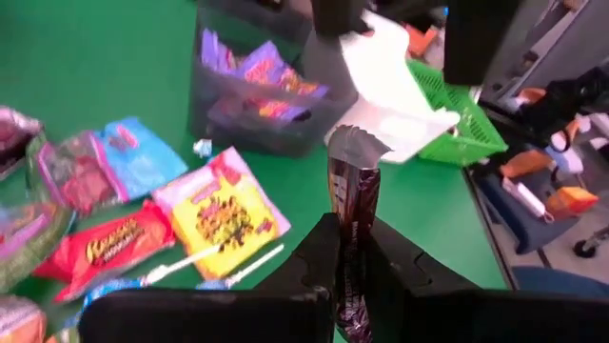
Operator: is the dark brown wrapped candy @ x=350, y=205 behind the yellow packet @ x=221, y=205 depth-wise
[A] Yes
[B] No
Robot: [B] No
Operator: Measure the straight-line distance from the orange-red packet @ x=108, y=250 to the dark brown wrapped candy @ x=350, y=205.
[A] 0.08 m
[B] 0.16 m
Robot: [B] 0.16 m
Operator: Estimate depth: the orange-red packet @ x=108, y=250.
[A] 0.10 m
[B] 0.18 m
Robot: [B] 0.18 m
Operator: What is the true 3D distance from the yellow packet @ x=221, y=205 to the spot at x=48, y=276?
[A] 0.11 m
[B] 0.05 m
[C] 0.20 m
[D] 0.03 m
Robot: [A] 0.11 m
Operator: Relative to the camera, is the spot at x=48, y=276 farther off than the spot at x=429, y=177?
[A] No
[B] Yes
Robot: [A] No
